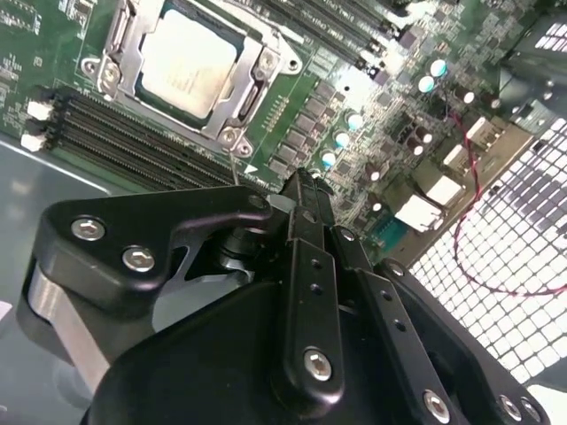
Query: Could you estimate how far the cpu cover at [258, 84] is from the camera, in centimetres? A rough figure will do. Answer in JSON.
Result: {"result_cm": 19}
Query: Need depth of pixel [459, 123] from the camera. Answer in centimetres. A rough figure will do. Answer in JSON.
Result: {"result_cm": 20}
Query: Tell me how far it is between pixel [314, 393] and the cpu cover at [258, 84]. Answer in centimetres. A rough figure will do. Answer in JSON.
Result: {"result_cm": 16}
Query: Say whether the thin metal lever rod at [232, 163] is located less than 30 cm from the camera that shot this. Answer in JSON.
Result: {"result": true}
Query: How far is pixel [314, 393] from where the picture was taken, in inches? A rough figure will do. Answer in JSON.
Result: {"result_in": 2}
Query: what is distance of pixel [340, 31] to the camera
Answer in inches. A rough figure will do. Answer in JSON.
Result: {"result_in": 7}
